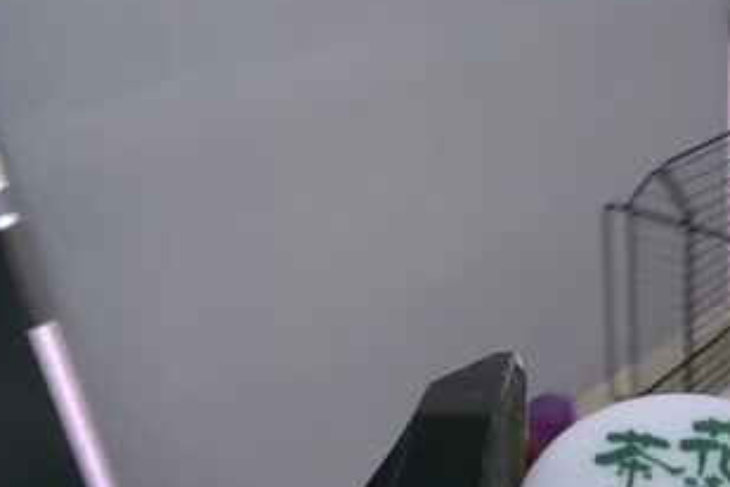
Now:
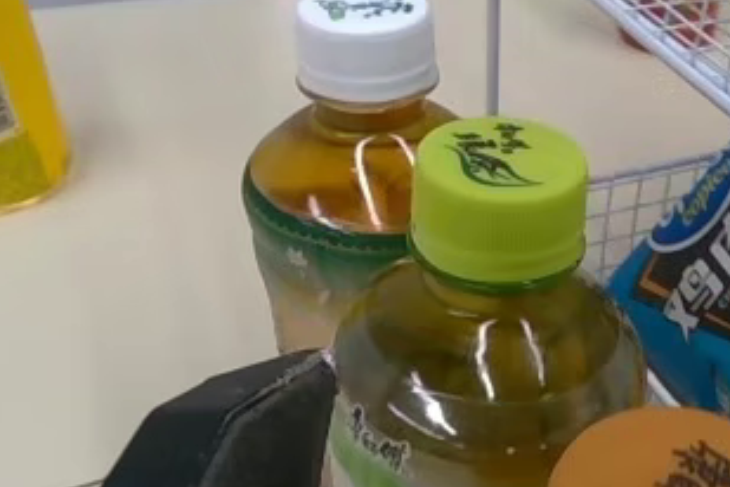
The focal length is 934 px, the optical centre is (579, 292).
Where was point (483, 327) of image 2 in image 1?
out of view
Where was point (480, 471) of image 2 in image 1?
out of view
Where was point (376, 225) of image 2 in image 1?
out of view
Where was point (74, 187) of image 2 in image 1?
out of view
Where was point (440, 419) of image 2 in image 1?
out of view
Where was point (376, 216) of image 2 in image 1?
out of view
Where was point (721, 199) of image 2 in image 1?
out of view
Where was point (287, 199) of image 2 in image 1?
out of view
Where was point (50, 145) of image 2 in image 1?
out of view
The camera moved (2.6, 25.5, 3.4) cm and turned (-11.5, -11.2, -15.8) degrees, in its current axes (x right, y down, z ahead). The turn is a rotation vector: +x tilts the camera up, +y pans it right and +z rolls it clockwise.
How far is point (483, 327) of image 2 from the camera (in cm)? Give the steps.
Same point in image 1: out of view, so can't triangulate
Depth by eye ≈ 16.1 cm
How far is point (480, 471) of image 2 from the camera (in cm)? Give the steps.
Same point in image 1: out of view, so can't triangulate
Depth by eye ≈ 16.1 cm
